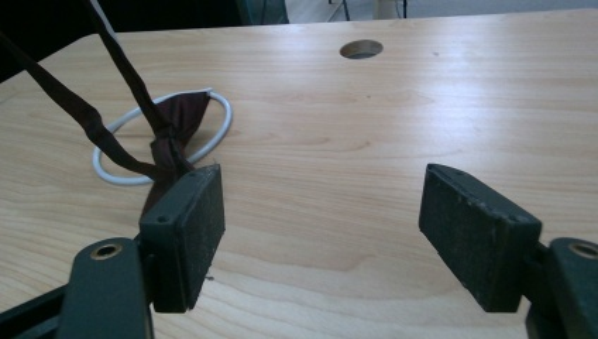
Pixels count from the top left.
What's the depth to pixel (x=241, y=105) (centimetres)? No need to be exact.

~31 cm

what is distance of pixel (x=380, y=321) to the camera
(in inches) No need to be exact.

~6 in

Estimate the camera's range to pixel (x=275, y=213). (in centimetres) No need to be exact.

~21 cm

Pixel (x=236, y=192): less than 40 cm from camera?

Yes

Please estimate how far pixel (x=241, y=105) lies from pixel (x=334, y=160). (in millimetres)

~128 mm

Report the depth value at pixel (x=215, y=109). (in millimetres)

~311 mm

